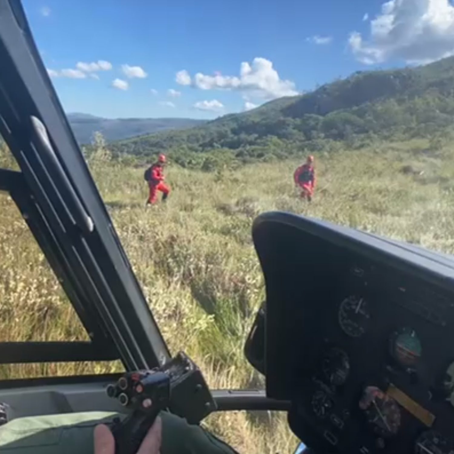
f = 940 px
What does the green gauge on panel measure across?
Answer: Probably around 0.07 m.
real length of the instrument panel dial located at <381, 412>?
Answer: Somewhere around 0.09 m.
